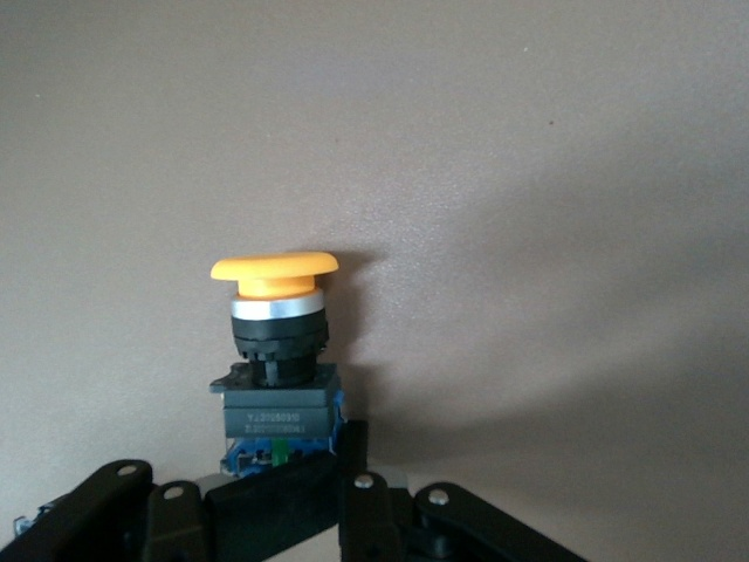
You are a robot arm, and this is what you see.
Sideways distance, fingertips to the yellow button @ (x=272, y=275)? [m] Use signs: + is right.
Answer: -0.020
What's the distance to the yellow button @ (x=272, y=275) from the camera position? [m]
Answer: 0.132
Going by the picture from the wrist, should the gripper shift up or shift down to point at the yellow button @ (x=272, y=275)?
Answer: up
